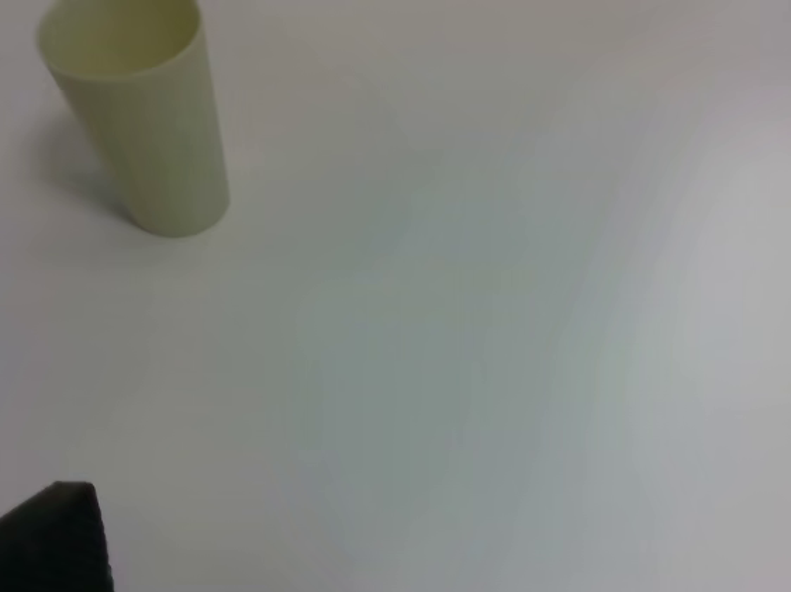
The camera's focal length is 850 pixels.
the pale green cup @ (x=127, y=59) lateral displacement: 15.1 centimetres to the left.
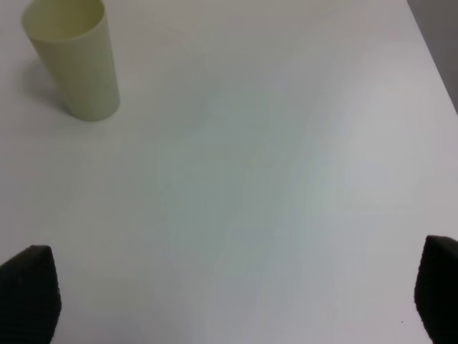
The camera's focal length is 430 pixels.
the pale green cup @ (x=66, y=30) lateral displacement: 15.2 centimetres to the left.
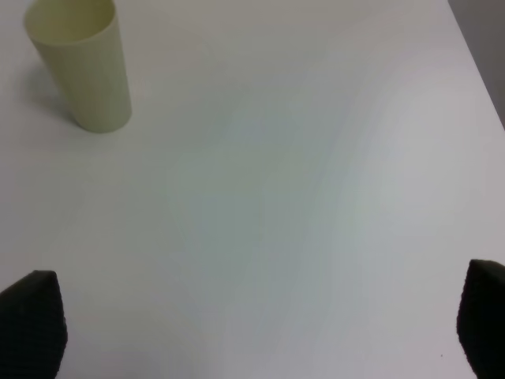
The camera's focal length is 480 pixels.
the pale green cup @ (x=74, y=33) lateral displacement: 15.1 centimetres to the left.
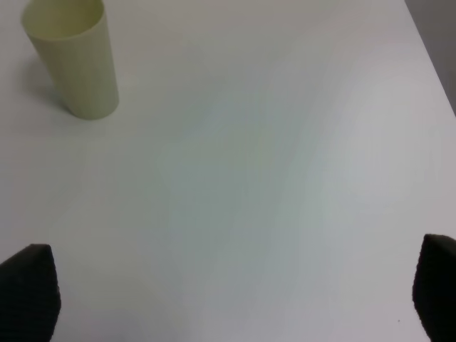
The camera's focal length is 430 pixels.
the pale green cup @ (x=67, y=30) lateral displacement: 15.1 centimetres to the left.
